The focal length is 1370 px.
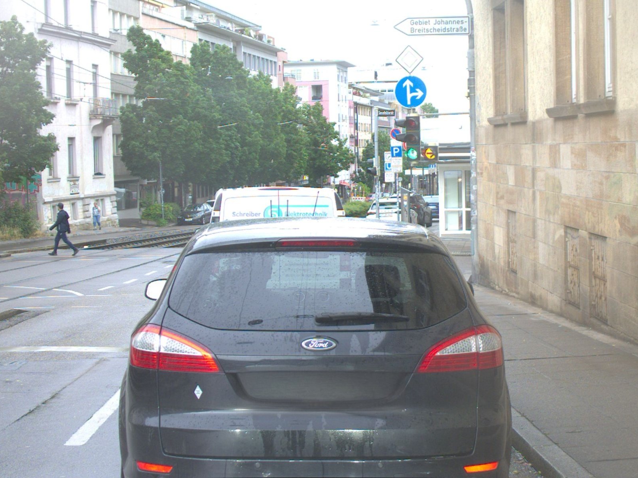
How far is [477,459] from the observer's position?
5.61 m

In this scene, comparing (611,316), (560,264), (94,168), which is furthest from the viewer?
(94,168)

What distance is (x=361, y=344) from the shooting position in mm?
5522

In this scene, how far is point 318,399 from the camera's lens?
553cm

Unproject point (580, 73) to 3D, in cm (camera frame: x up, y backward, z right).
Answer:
(204, -1691, 324)

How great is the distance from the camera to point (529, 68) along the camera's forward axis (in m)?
20.4

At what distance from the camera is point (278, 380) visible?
5.54 meters

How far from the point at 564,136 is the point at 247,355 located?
12.3 meters

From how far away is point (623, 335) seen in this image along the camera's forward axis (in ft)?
47.1

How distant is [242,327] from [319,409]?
46 centimetres

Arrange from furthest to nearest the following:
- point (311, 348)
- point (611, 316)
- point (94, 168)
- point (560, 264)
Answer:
point (94, 168) > point (560, 264) > point (611, 316) > point (311, 348)

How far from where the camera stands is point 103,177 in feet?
262

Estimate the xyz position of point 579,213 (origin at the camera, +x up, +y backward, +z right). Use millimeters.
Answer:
(309, -16436, 3132)

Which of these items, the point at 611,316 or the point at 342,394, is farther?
the point at 611,316

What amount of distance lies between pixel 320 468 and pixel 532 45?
15.6 meters

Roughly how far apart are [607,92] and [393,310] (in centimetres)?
1018

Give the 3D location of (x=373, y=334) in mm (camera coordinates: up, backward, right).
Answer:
(-385, -5544, 221)

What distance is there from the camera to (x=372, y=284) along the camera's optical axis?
5542 millimetres

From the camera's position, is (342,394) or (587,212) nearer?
(342,394)

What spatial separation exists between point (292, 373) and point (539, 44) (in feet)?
46.4

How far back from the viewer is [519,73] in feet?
67.9

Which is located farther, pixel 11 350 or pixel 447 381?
pixel 11 350

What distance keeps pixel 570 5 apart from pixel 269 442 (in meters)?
12.4
